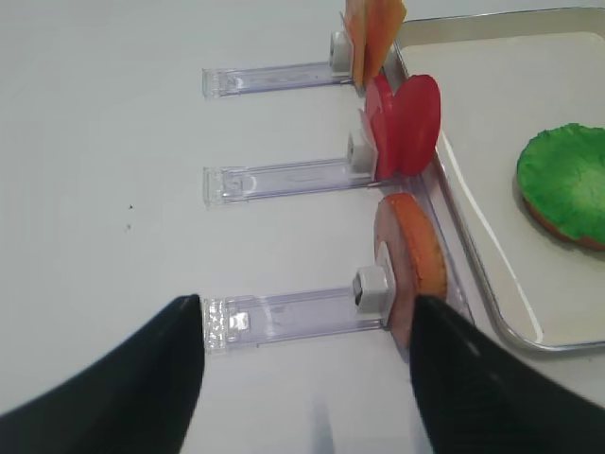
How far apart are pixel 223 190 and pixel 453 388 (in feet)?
1.08

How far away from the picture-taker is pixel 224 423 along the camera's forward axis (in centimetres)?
29.1

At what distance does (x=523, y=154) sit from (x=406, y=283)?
0.19 metres

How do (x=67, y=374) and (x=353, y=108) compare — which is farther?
(x=353, y=108)

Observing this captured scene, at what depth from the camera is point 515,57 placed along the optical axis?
0.49 meters

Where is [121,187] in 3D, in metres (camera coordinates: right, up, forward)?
(-0.159, 0.016, 0.405)

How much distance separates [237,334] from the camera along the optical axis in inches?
12.79

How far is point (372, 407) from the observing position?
11.59 inches

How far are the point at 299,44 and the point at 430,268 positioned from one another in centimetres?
35.1

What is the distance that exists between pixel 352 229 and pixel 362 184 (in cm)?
4.7

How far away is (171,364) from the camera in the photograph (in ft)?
0.31

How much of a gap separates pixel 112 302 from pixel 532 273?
12.27 inches

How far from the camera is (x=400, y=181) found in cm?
40.2

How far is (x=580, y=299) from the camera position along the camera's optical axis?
13.24 inches

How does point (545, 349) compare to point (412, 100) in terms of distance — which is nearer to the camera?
point (545, 349)

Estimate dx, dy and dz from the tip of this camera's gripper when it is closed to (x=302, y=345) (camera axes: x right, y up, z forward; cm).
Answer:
(-0.2, -6.8, 19.8)

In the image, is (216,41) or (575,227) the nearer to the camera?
(575,227)

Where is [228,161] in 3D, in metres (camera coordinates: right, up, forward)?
(-0.069, 0.041, 0.421)

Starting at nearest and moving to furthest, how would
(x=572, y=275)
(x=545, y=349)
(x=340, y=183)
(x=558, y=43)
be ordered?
(x=545, y=349)
(x=572, y=275)
(x=340, y=183)
(x=558, y=43)

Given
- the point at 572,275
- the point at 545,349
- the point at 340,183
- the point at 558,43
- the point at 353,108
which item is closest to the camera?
the point at 545,349

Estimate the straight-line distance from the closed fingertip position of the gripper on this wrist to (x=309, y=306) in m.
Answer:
0.22

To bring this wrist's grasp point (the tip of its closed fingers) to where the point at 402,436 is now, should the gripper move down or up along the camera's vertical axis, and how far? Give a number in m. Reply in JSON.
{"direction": "down", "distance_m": 0.112}

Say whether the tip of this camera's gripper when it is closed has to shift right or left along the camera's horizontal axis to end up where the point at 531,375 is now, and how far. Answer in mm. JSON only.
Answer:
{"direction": "right", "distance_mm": 38}

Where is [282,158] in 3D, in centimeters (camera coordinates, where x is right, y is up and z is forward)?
(-2.0, 4.4, 42.2)

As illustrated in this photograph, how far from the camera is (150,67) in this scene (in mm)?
502

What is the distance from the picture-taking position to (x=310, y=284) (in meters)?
0.35

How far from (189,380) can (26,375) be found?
0.882 feet
